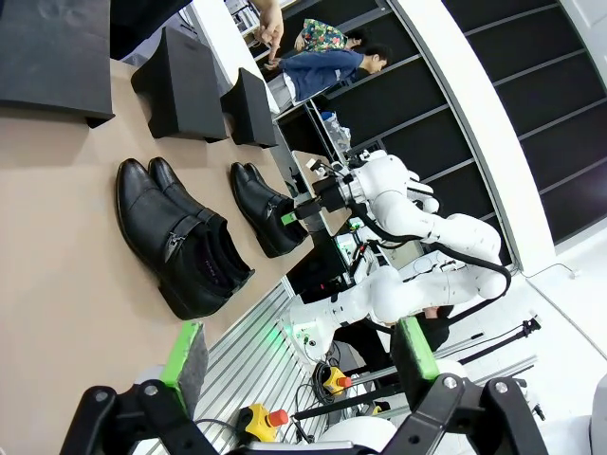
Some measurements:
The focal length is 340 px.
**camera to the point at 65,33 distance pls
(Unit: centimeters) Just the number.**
33.6

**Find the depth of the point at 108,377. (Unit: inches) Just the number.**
13.2

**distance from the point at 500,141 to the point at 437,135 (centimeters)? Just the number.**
87.0

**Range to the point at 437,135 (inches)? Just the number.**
169.2

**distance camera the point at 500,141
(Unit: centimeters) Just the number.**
383.2

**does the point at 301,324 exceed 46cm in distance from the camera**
yes

